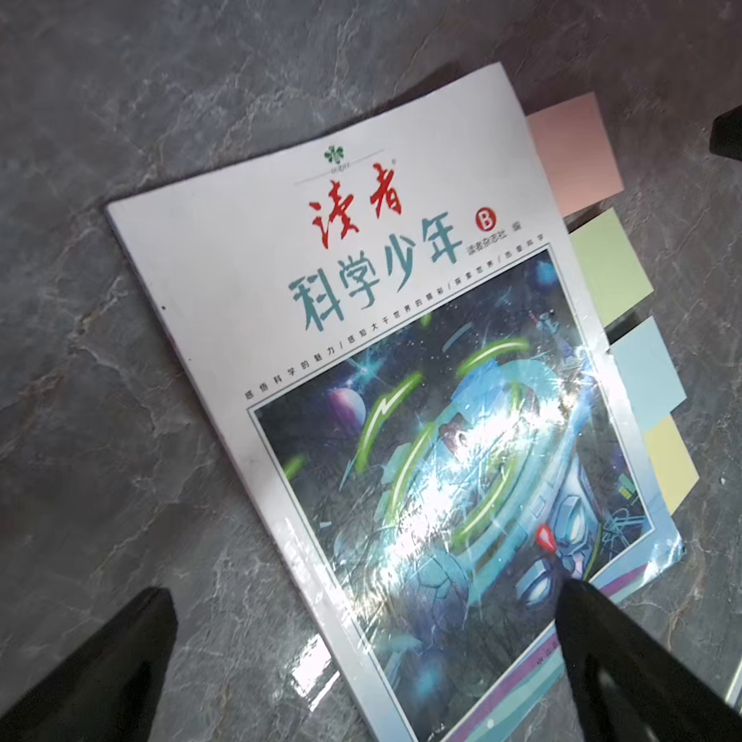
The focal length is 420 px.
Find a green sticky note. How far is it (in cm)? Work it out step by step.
Position in the image: (616, 279)
Endpoints: (587, 223), (629, 309)
Size in the image = sqrt((629 - 587)^2 + (309 - 223)^2) = 96 px
True size ≈ 5.2 cm
Distance = focal length * true size / size in the image = 420 * 5.2 / 96 = 22.8 cm
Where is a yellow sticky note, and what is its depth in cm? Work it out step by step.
Position in the image: (674, 467)
Endpoints: (658, 424), (684, 496)
Size in the image = sqrt((684 - 658)^2 + (496 - 424)^2) = 77 px
True size ≈ 4.6 cm
Distance = focal length * true size / size in the image = 420 * 4.6 / 77 = 25.1 cm
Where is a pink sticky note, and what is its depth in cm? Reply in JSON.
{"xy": [566, 127], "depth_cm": 22.4}
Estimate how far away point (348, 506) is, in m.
0.174
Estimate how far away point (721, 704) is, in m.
0.061
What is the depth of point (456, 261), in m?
0.201
